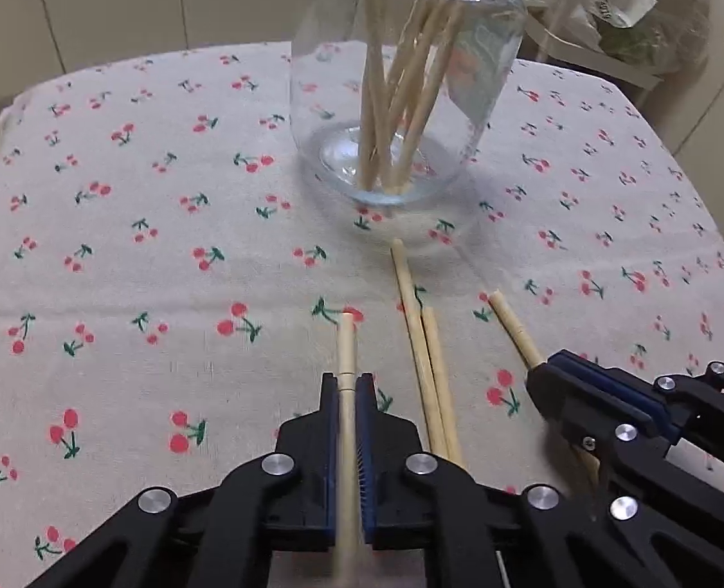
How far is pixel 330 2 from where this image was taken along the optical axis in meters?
0.097

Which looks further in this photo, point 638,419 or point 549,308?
point 549,308

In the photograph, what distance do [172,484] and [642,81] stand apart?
39.26 inches

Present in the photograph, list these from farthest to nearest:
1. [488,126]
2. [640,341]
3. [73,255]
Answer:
1. [488,126]
2. [640,341]
3. [73,255]

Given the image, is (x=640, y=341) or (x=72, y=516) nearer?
(x=72, y=516)

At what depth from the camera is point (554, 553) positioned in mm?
52

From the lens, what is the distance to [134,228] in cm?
14.7

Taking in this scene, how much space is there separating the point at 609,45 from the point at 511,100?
61.5 centimetres

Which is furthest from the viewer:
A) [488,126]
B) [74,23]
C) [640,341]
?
[74,23]

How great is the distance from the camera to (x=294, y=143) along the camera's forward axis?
185mm

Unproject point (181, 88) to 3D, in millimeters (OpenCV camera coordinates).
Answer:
(-106, -122, 195)

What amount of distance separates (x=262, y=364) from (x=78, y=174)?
13.8 centimetres

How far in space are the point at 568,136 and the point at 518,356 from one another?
172mm

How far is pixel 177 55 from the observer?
21.2 centimetres

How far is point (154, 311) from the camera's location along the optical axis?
0.132 m

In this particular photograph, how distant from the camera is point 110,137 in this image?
0.169 meters

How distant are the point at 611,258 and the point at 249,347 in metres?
0.183

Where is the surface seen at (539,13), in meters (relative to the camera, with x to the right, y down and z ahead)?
(0.345, -0.523, 0.553)

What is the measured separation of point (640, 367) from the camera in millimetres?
153

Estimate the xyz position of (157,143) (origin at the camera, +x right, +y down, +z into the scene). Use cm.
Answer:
(-10.3, -7.6, 17.2)

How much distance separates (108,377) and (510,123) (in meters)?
0.253

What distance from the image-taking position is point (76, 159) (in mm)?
159

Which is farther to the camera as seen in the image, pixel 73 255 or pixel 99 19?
pixel 99 19
